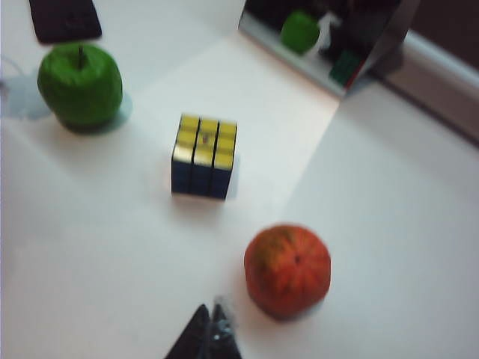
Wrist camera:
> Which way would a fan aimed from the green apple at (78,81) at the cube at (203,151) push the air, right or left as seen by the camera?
Right
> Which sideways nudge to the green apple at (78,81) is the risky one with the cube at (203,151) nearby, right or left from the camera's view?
Right
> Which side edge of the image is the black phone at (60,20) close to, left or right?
Left
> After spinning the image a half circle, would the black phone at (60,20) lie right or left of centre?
Right
